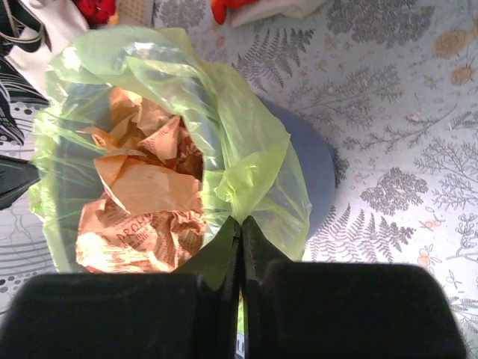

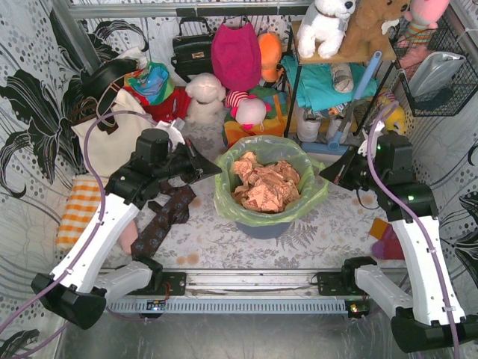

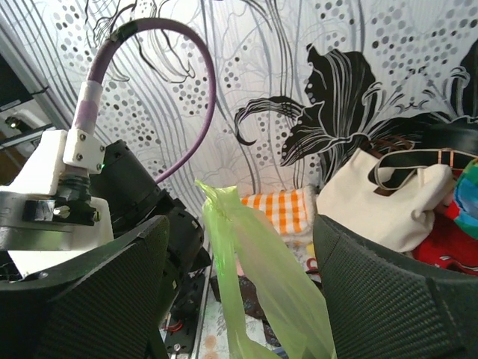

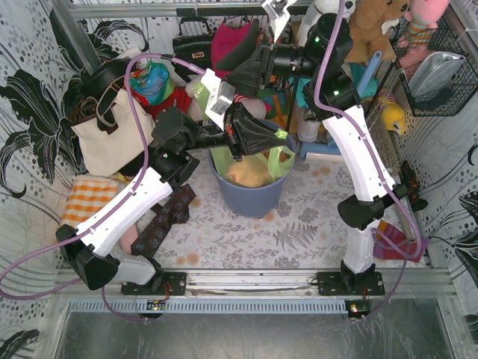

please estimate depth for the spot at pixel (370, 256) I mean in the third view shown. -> about 0.087 m
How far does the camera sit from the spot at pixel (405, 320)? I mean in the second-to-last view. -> about 0.064 m
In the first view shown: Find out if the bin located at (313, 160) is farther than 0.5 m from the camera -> no
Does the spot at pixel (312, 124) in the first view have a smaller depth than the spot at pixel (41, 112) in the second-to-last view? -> yes
